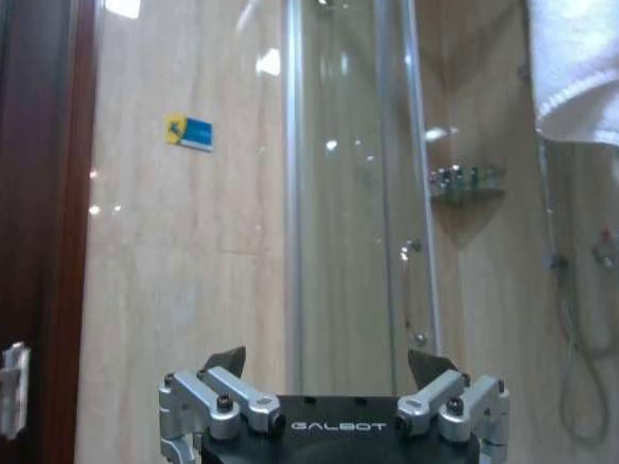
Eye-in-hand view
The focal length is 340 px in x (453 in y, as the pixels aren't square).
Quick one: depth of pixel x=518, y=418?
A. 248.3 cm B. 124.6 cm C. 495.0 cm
B
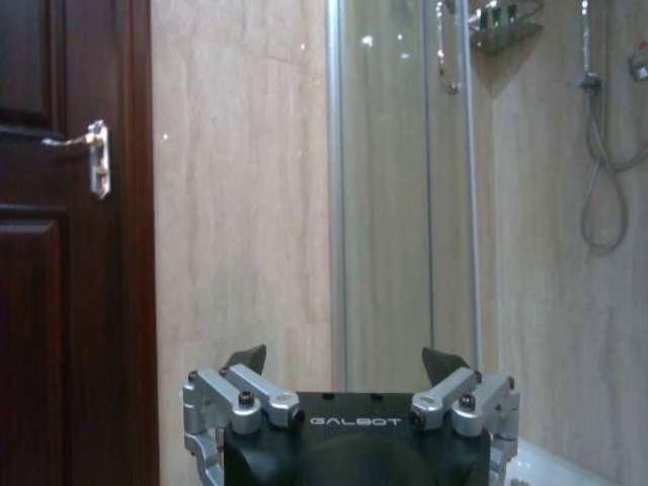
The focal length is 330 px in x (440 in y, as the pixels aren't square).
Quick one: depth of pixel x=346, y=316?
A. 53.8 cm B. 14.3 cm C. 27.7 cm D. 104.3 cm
D
